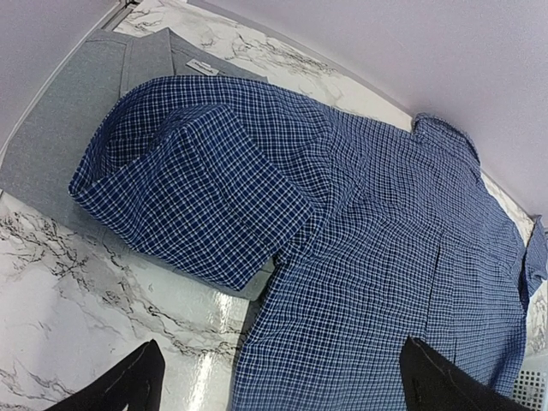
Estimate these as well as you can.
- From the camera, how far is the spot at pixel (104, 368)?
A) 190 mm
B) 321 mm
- A
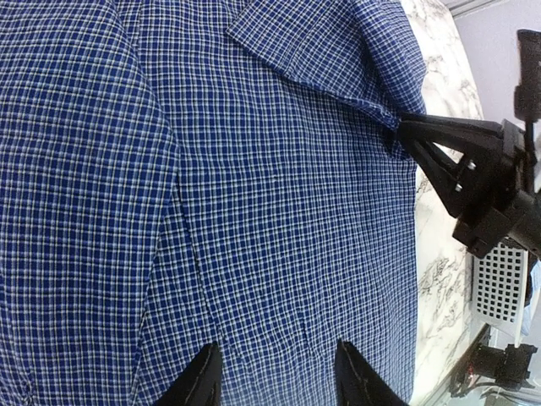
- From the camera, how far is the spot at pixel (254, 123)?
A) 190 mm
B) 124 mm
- A
